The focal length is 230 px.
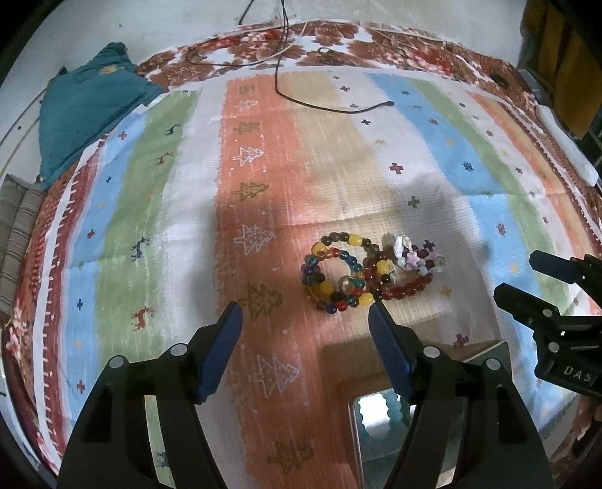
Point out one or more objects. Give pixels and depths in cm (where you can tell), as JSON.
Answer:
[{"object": "striped cloth", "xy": [331, 158], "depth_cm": 28.5}, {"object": "pale blue beaded bracelet", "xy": [391, 414]}, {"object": "black cable", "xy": [332, 110]}, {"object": "teal garment", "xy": [87, 105]}]

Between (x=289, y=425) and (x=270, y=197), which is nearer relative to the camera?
(x=289, y=425)

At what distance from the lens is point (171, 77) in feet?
1.41

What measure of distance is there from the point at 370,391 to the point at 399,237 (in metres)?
0.15

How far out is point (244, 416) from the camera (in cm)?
15.4

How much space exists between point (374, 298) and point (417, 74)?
0.64 meters

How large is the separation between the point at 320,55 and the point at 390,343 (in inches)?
26.43

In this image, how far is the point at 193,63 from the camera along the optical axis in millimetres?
452

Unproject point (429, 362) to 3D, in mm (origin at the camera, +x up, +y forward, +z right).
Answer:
(-40, 65, 43)

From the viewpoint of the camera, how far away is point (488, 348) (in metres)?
0.12

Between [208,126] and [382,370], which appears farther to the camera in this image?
[208,126]

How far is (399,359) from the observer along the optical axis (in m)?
0.07

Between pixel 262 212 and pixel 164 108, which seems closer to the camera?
pixel 262 212

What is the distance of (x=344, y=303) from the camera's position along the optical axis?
0.21m

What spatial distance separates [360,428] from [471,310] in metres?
0.17

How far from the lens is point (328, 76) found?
0.40 m

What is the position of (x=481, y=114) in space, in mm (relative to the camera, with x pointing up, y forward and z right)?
(341, 386, 450)

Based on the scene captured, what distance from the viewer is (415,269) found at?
8.66 inches
